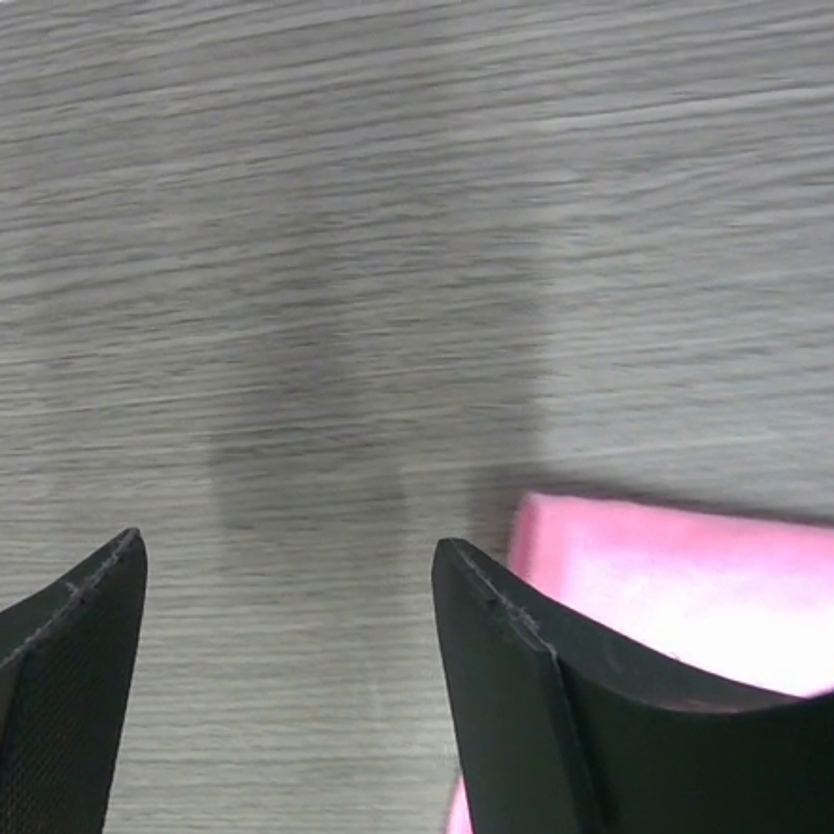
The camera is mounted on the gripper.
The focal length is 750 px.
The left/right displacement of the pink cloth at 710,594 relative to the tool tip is 9.2cm to the right.
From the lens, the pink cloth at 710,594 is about 16.4cm away.
